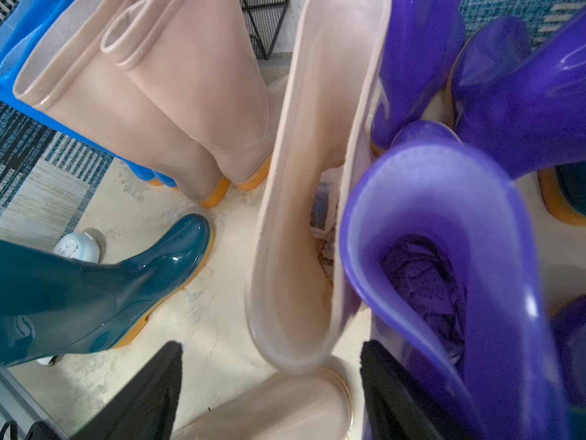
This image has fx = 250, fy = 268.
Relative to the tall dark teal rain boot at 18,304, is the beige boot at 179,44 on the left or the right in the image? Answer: Right
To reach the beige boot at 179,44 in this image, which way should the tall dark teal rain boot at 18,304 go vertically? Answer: Up
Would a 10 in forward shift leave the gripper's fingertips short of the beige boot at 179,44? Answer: Nope
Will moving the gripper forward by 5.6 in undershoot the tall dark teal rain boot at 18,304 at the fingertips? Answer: Nope
